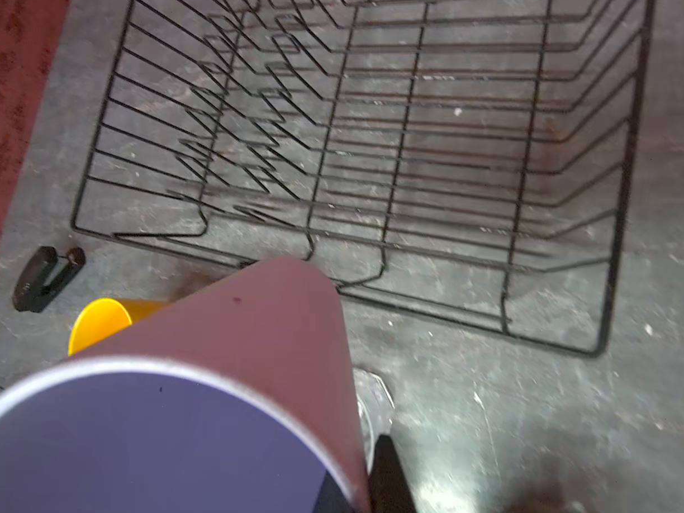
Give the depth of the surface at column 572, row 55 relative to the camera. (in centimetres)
Roughly 32.5 centimetres from the viewpoint.
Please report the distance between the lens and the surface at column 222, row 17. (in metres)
Depth: 0.484 metres.
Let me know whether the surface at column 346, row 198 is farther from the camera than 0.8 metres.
no
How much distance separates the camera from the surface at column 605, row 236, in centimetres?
Roughly 29.9 centimetres.
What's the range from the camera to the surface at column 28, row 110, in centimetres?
Looks like 66.5 centimetres.
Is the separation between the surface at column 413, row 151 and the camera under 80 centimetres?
yes
